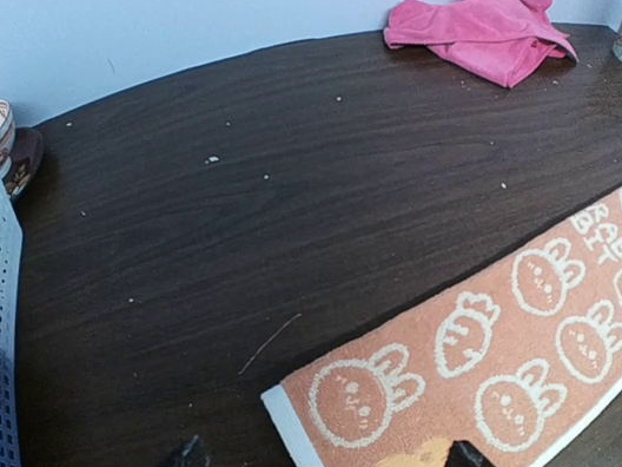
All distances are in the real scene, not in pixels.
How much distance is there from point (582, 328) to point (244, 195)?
27.4 cm

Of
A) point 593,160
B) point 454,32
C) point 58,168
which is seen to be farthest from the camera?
point 454,32

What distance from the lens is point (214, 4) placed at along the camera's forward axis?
0.39 metres

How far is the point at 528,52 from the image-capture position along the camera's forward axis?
41.1cm

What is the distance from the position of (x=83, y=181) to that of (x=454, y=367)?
35.4 cm

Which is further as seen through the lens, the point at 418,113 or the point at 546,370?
the point at 418,113

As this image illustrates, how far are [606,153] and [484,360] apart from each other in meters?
0.28

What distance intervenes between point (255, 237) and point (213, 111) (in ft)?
0.54

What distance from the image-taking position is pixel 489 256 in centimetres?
27.0

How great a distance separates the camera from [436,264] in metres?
0.27

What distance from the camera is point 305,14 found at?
0.43 meters

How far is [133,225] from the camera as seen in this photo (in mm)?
301

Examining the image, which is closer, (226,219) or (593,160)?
(226,219)

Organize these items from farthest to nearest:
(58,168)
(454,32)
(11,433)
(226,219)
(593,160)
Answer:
1. (454,32)
2. (58,168)
3. (593,160)
4. (226,219)
5. (11,433)

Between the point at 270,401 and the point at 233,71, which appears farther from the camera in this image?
the point at 233,71

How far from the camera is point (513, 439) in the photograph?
0.19 meters

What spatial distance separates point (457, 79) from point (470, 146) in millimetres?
114

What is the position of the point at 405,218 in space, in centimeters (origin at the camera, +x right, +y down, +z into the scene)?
(7.1, -1.1, 29.2)

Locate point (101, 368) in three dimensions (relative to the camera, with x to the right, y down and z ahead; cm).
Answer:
(-14.4, 9.0, 23.4)

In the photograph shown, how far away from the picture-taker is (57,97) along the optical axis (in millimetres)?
397

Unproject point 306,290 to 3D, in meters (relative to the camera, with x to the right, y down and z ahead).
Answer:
(-0.003, 0.038, 0.262)

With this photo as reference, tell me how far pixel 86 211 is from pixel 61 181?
6.5 centimetres

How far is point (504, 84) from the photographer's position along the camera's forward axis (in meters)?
0.39
